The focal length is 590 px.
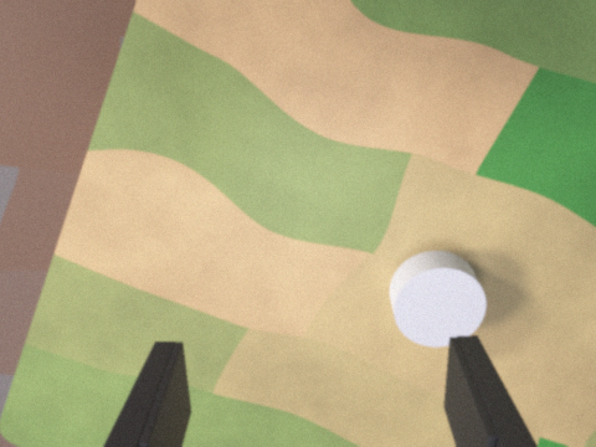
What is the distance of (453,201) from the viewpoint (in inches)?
9.86

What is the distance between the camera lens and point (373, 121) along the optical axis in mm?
238

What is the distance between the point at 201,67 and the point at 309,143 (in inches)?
2.03

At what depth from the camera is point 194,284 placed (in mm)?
270

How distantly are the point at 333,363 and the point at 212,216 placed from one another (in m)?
0.093

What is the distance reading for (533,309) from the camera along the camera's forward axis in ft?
0.888

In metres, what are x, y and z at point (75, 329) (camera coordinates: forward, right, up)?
(0.282, -0.105, -0.050)

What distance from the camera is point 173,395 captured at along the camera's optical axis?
14.6cm

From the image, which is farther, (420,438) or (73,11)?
(420,438)

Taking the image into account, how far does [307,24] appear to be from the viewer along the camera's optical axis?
0.224 metres

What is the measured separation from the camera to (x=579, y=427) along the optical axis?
0.298 m

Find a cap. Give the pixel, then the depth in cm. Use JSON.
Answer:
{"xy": [436, 298], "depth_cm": 25.1}

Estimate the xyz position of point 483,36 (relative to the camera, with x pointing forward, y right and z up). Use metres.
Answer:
(0.223, 0.070, 0.071)

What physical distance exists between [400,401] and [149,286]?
0.441 ft

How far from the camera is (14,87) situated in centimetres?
23.8

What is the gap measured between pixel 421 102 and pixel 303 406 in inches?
6.29
